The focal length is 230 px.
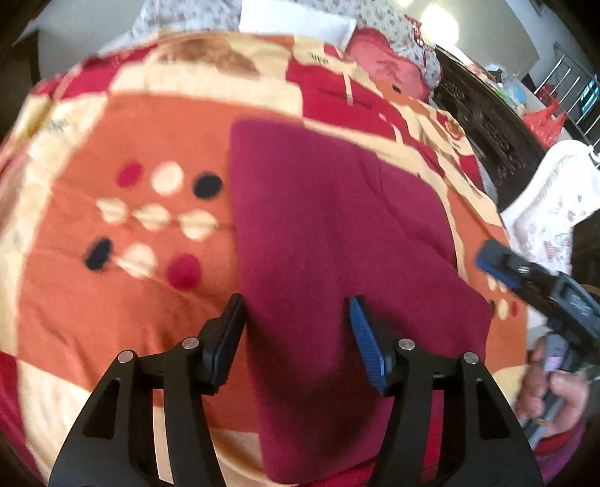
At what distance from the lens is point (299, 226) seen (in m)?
0.14

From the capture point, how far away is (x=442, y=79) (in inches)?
35.31

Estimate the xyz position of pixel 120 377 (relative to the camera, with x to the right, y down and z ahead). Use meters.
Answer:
(-0.060, 0.045, 0.052)

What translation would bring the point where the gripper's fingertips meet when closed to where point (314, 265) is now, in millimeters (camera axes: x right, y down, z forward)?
(10, -23, -3)

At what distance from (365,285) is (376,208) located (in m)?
0.07

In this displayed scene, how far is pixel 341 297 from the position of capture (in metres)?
0.12

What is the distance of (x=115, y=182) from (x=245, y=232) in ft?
0.50

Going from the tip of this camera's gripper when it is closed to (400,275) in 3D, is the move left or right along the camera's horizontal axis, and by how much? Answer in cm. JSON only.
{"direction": "right", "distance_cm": 6.9}

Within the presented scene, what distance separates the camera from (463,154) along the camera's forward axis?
1.752ft

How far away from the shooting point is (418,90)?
67.7 cm

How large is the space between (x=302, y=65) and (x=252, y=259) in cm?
44.6

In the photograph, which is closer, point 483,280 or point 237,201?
point 237,201

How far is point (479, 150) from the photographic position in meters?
0.88

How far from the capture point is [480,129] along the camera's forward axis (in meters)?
0.78

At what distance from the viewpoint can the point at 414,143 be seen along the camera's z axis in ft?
0.97

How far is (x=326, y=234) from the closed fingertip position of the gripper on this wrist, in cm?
4.6

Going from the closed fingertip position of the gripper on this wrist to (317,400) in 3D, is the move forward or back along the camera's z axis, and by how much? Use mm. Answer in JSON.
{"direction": "back", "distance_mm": 32}

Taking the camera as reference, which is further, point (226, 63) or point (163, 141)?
point (226, 63)

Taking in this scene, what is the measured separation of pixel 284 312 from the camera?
0.373 ft

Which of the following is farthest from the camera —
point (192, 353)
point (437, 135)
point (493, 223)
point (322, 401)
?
point (437, 135)

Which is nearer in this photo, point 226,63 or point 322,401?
point 322,401

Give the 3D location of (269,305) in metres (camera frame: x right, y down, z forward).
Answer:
(-0.014, 0.031, 0.115)

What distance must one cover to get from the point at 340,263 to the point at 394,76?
891mm

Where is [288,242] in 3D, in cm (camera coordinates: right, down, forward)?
(-0.5, -0.1, 13.0)

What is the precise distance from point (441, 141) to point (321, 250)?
55.9 cm

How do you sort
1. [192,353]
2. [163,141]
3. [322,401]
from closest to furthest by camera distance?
[192,353] → [322,401] → [163,141]

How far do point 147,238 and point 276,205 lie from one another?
111mm
